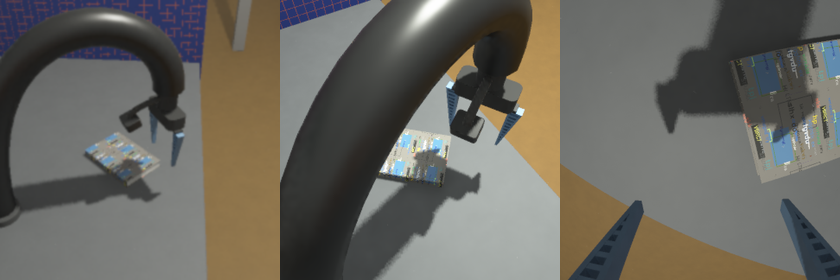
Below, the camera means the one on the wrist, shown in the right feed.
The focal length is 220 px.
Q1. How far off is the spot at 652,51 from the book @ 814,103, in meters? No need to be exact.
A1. 0.16m

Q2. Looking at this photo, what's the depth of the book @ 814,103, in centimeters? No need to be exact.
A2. 18cm

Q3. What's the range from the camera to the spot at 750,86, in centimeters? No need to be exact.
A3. 18cm

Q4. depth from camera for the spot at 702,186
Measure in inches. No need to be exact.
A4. 9in

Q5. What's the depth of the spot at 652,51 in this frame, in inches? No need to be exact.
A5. 7in

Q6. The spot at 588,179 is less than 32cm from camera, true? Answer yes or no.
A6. yes

